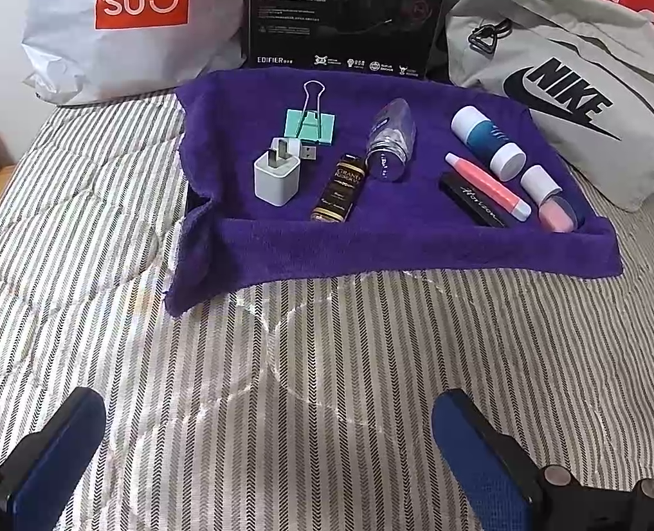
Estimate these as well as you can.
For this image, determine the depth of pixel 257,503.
6.6 inches.

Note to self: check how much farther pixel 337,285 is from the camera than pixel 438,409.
5.9 inches.

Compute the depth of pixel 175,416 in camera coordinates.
7.4 inches.

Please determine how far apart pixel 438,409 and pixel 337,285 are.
6.0 inches.

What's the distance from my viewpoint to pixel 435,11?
14.3 inches.

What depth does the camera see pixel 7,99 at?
17.6 inches.

